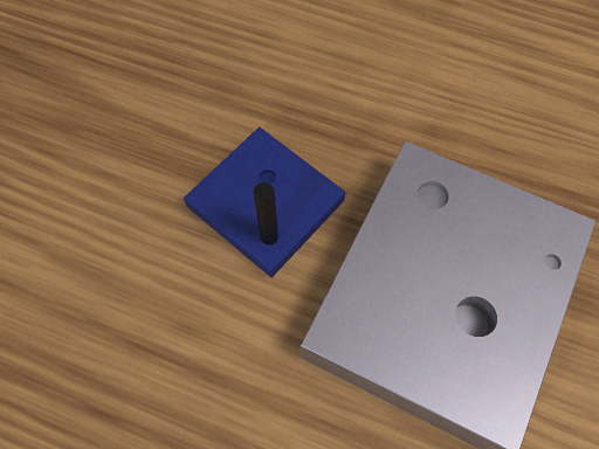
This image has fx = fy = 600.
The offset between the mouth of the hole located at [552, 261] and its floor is 0.3 centimeters.
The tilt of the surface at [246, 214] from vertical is 90°.
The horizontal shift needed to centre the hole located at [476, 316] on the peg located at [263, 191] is 11.8 centimeters.
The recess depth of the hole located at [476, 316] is 1.7 centimeters.
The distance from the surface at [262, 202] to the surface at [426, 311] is 10.0 centimeters.
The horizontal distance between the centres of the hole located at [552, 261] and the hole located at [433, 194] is 7.1 centimeters.
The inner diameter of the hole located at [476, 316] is 2.1 centimeters.
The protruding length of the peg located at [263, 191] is 5.6 centimeters.
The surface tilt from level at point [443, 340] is 0°.
